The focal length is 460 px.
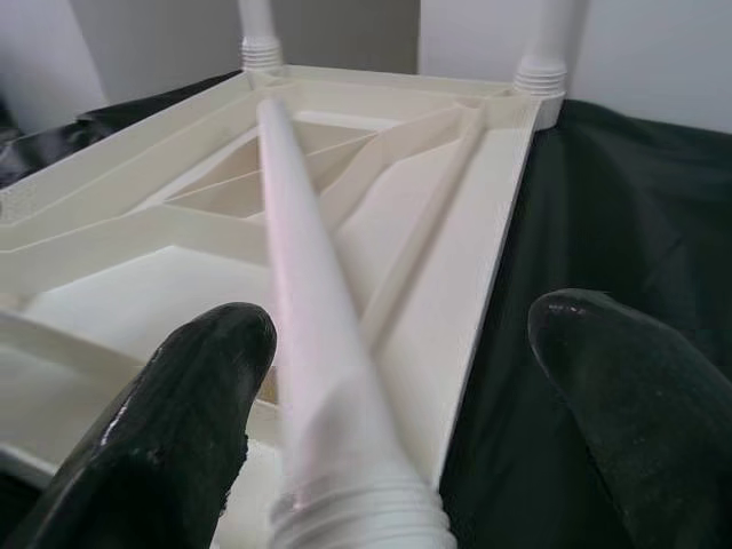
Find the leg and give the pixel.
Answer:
[308,296]

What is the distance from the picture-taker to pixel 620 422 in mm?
69

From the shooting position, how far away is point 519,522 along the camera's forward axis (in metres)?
0.144

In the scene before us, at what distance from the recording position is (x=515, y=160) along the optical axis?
1.065ft

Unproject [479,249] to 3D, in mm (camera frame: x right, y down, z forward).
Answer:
(60, -10, 241)

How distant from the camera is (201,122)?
1.332 feet

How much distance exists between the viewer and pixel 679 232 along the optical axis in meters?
0.270

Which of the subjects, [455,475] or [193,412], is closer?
[193,412]

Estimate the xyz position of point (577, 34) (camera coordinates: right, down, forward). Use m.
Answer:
(0.187, -0.207, 0.404)

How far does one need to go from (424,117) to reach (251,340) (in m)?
0.323

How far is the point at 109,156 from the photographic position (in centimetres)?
34.9

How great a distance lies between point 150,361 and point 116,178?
0.304 metres

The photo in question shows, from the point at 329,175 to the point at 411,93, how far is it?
0.427ft

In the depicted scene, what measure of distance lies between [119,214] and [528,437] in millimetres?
289

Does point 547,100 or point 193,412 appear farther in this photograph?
point 547,100

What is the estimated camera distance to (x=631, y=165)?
34.1 cm

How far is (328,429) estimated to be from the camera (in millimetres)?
142

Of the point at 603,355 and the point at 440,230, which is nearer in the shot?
the point at 603,355
